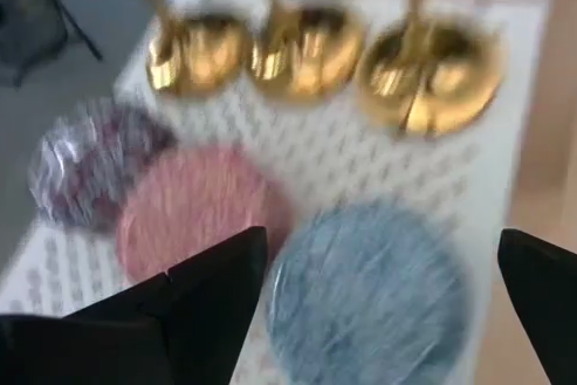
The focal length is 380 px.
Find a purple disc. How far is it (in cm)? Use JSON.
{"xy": [91, 164], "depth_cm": 15.5}
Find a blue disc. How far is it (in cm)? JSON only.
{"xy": [366, 286], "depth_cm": 11.1}
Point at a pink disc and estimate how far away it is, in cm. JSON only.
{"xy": [197, 203], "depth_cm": 13.5}
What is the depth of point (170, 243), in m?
0.133
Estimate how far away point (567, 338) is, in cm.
7.8
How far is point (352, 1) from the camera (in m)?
0.211
